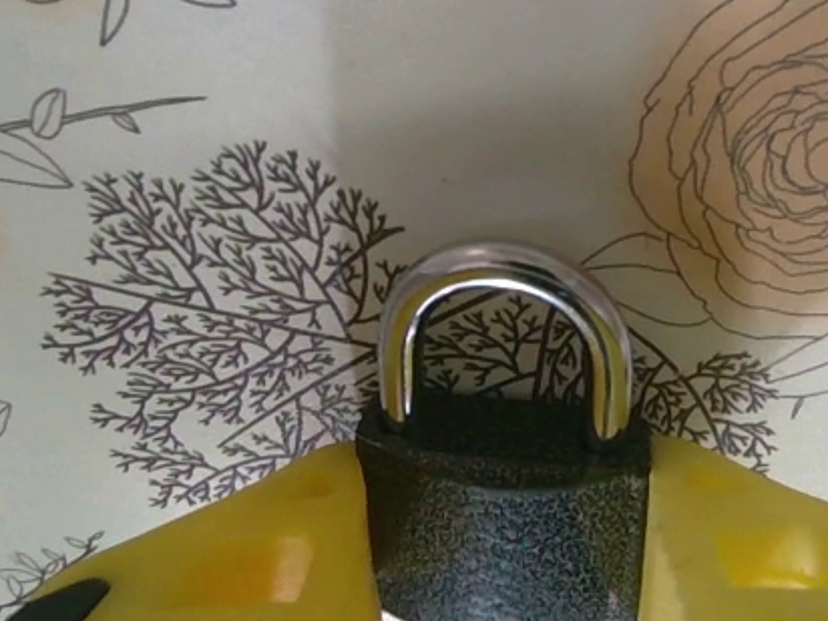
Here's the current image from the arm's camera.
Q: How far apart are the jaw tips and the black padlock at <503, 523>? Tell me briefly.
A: Right now, the black padlock at <503, 523> is 1.2 cm from the gripper tips.
